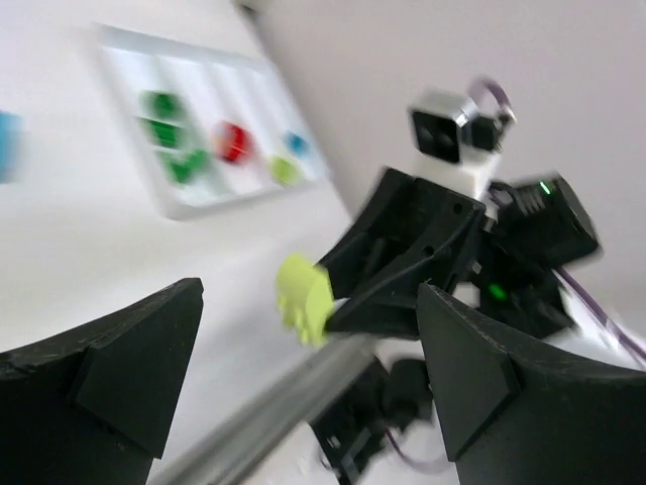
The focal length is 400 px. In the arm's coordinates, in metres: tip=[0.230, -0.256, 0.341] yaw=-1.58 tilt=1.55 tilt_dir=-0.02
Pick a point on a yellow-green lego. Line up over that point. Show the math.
Yellow-green lego: pixel (306, 298)
Spot straight below the gripper: (42, 431)
Gap right in the picture ≈ 0.037 m
Gap up in the picture ≈ 0.029 m
Picture right, in the arm's axes = (cos(yaw), sin(yaw)) = (cos(-1.58), sin(-1.58)) = (-0.009, -1.000)
Picture up, in the arm's axes = (-sin(yaw), cos(yaw)) = (1.000, -0.009)
Move = gap right × picture right + gap up × picture up = 0.037 × (-0.009, -1.000) + 0.029 × (1.000, -0.009) = (0.029, -0.037) m
New position = tip + move = (0.230, -0.256) + (0.029, -0.037) = (0.259, -0.293) m
Distance to move = √(0.029² + (-0.037)²) = 0.047 m
Lined up to begin with (within 0.02 m)? 0.047 ≥ 0.02, so no
